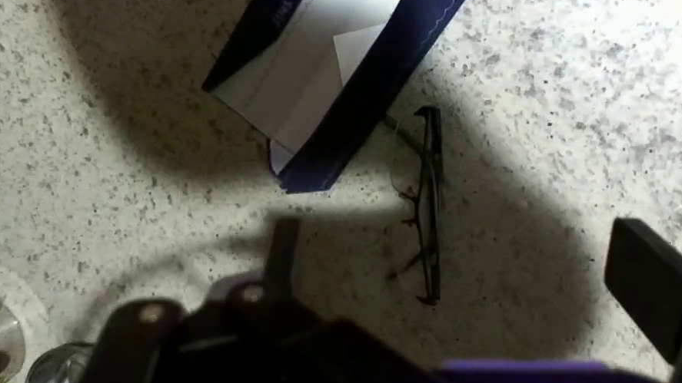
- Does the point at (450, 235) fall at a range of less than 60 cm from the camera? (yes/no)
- Yes.
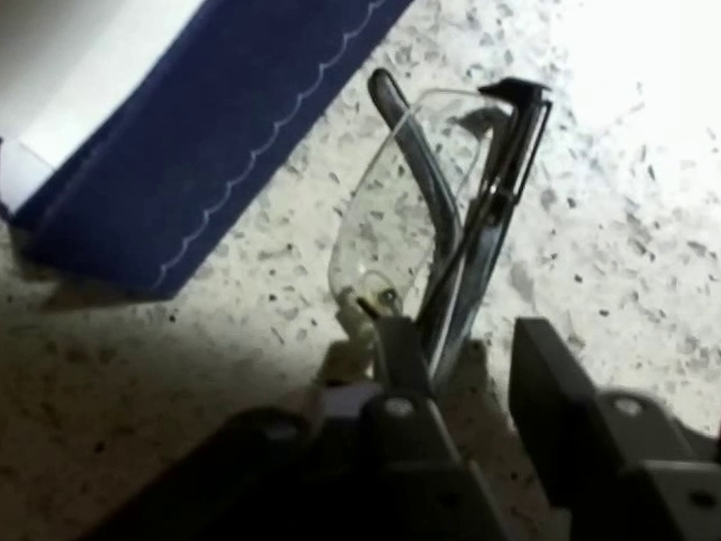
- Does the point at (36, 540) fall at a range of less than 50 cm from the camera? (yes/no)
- Yes.
